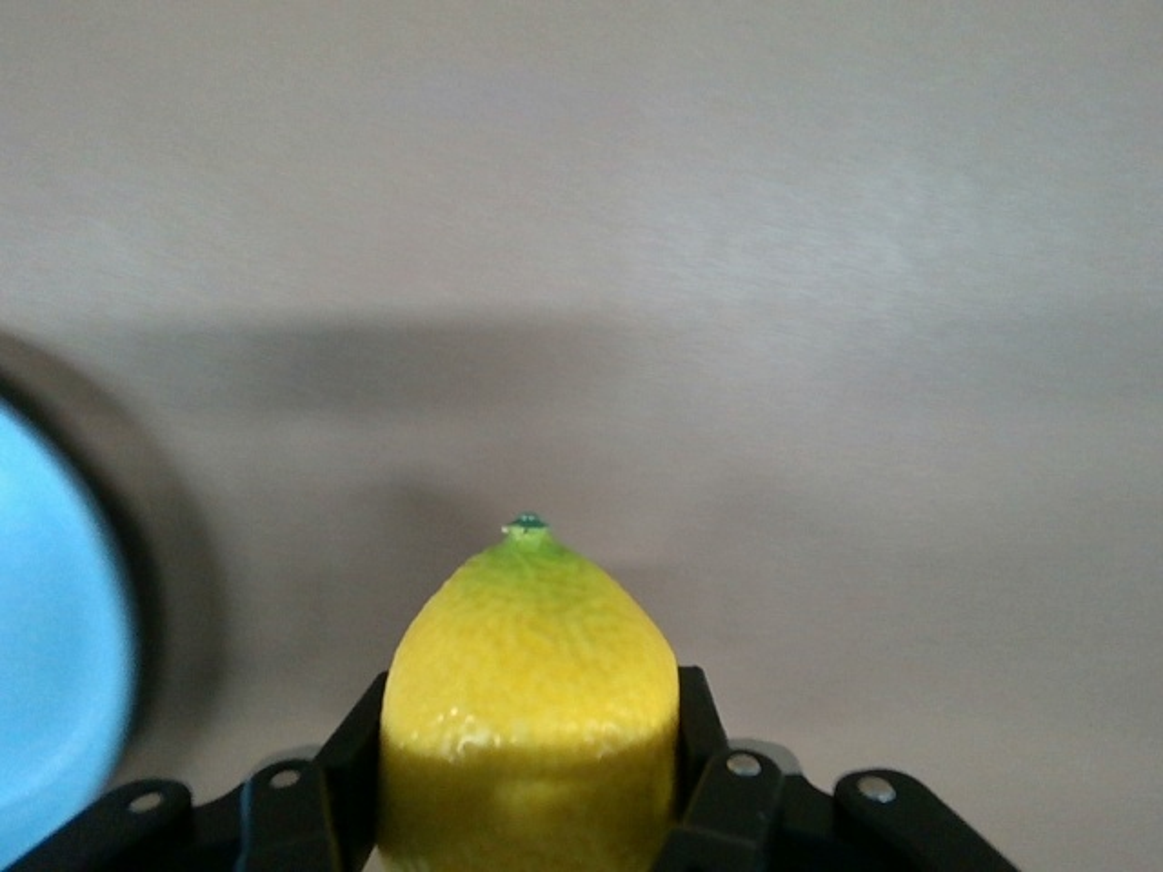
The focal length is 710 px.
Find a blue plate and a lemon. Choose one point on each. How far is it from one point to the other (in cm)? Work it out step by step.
Blue plate: pixel (66, 604), depth ≈ 22.9 cm
Lemon: pixel (531, 718), depth ≈ 10.7 cm
Difference across the image ≈ 16.3 cm
Depth difference = 22.9 − 10.7 = 12.2 cm
Straight-line distance = √(difference across the image² + depth difference²) = √(16.3² + 12.2²) = 20.4 cm
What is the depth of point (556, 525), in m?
0.23
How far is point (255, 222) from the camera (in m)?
0.21
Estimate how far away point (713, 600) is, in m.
0.24
